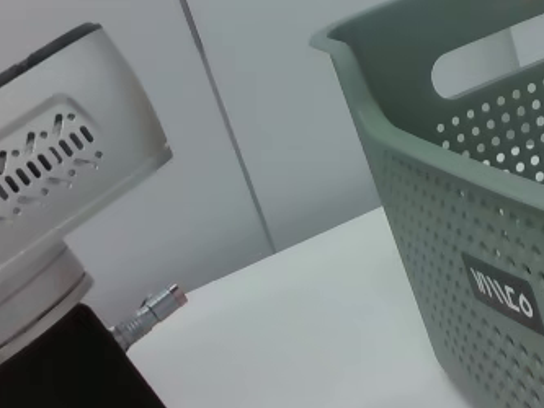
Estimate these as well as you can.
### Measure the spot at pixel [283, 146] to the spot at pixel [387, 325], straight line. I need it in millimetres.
Around 241 millimeters, point to point.

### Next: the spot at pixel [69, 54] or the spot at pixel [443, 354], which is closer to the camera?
That's the spot at pixel [69, 54].

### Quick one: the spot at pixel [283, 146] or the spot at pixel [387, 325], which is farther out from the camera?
I think the spot at pixel [283, 146].

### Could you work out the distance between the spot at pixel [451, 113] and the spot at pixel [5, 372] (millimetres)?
~297 millimeters

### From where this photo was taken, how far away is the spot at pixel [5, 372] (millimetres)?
That's 327 millimeters.

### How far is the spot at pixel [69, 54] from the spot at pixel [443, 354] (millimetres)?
Best guess: 276 millimeters.

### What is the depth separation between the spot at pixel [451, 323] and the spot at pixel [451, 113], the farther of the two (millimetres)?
81 millimeters more distance.

